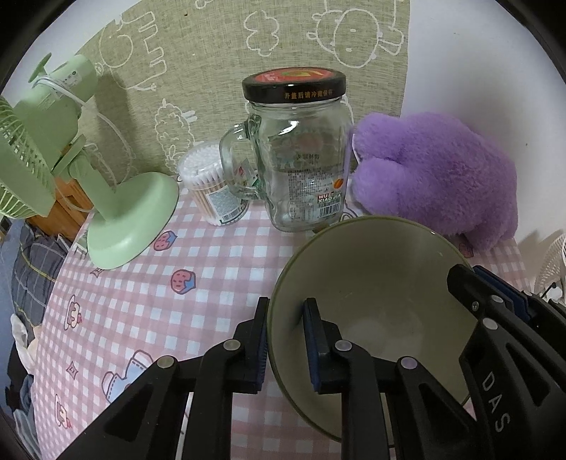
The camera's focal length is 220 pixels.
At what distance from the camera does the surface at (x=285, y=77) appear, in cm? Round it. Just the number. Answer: 11
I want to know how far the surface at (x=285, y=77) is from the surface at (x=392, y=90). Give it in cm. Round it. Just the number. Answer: 14
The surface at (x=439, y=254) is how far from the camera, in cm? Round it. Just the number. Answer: 11
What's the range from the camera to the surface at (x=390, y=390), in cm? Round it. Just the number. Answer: 6
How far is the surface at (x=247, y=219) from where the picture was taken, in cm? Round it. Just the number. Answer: 23
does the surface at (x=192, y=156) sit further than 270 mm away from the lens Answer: No
